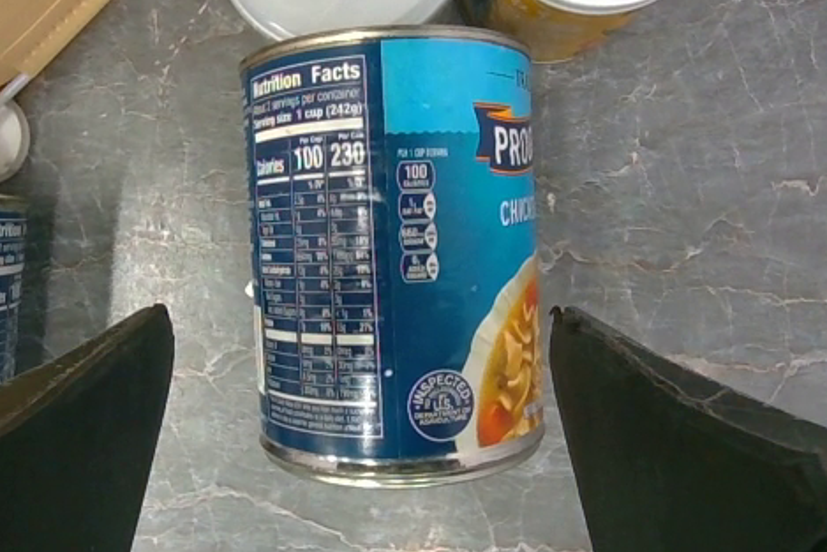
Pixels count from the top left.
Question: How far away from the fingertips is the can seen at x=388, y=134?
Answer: My estimate: 47 millimeters.

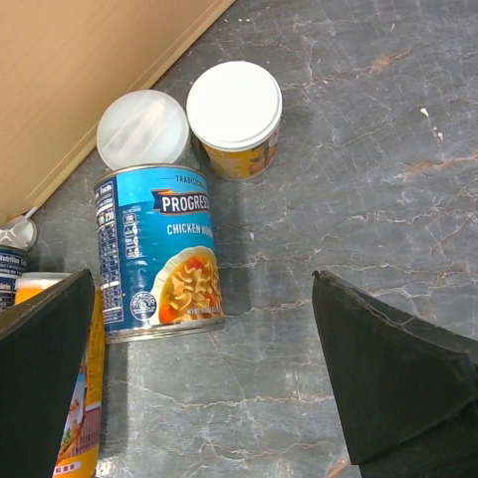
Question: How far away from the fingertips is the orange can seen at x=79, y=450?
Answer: My estimate: 185 millimeters.

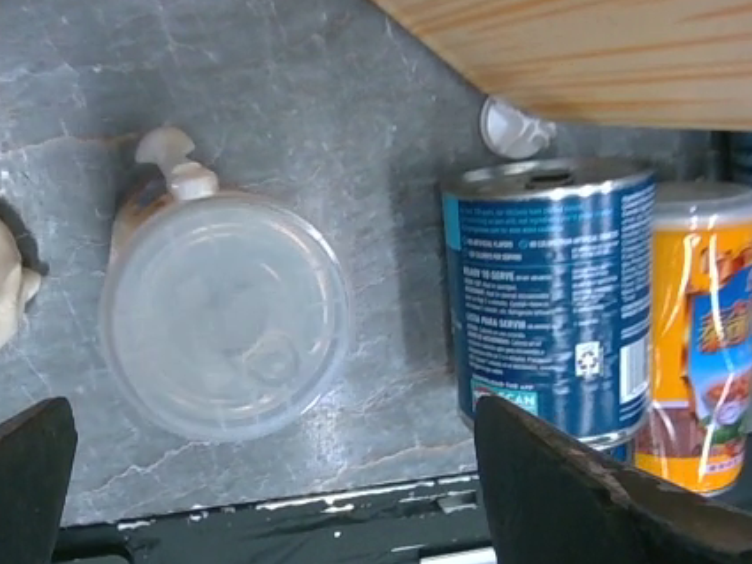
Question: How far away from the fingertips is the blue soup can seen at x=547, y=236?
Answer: My estimate: 159 millimeters.

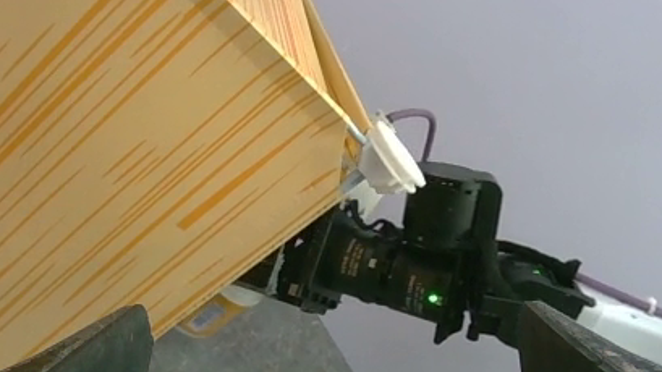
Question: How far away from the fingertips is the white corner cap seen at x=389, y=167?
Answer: My estimate: 133 millimeters.

